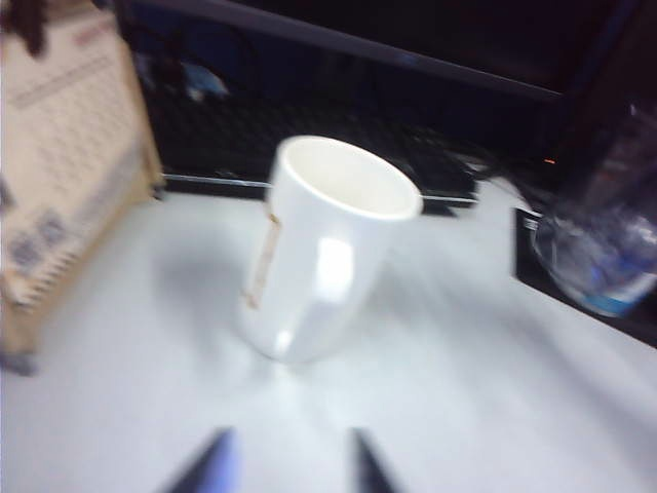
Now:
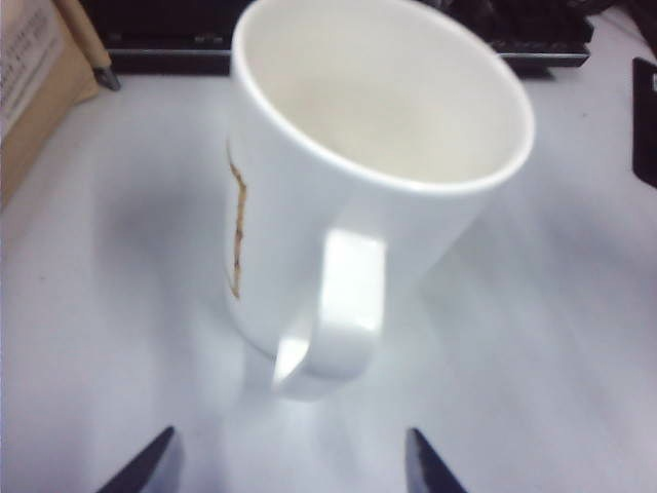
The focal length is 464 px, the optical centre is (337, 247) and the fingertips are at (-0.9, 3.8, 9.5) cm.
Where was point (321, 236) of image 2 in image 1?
[318, 242]
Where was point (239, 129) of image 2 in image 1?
[281, 194]
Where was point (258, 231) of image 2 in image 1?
[283, 250]
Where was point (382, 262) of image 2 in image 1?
[350, 253]
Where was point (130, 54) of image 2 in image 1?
[176, 178]
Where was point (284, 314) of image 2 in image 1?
[289, 307]
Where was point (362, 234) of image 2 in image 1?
[340, 241]
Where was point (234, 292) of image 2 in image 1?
[253, 305]
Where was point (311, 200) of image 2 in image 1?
[316, 223]
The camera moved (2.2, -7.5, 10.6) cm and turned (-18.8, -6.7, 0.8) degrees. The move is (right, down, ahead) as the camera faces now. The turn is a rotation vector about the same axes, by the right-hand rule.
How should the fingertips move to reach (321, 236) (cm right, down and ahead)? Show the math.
Match in image 1: (318, 242)
Lens distortion: small
Without the rotation = (318, 242) rotated by (18.8, 6.7, -0.8) degrees = (372, 83)
Parallax in y = 83 - 236 = -153 px
Pixels from centre = 83 - 247 = -164 px
Depth = (focal length * move down - pixels from centre * move ahead) / parallax = (464 * (-7.5) - (-164) * 10.6) / (-153) = (-3480 - (-1738.4)) / (-153) = -1741.6 / (-153) = 11.4 cm
Right of the camera = (x - centre x) * depth / focal length = (321 - 337) * 11.4 / 464 = -0.4 cm
Down from the camera = (y - centre y) * depth / focal length = (236 - 247) * 11.4 / 464 = -0.3 cm
Offset = (right, down, depth) - fingertips = (-0.4, -0.3, 11.4) - (-0.9, 3.8, 9.5) = (0.5, -4.1, 1.9) cm
Would closing now pinch that exact spot? no
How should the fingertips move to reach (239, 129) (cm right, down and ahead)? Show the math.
Match in image 1: (281, 194)
Lens distortion: small
Without the rotation = (281, 194) rotated by (18.8, 6.7, -0.8) degrees = (331, 29)
Parallax in y = 29 - 129 = -100 px
Pixels from centre = 29 - 247 = -218 px
Depth = (focal length * move down - pixels from centre * move ahead) / parallax = (464 * (-7.5) - (-218) * 10.6) / (-100) = (-3480 - (-2310.8)) / (-100) = -1169.2 / (-100) = 11.7 cm
Right of the camera = (x - centre x) * depth / focal length = (239 - 337) * 11.7 / 464 = -2.5 cm
Down from the camera = (y - centre y) * depth / focal length = (129 - 247) * 11.7 / 464 = -3.0 cm
Offset = (right, down, depth) - fingertips = (-2.5, -3.0, 11.7) - (-0.9, 3.8, 9.5) = (-1.6, -6.8, 2.2) cm
Would closing now pinch that exact spot? no
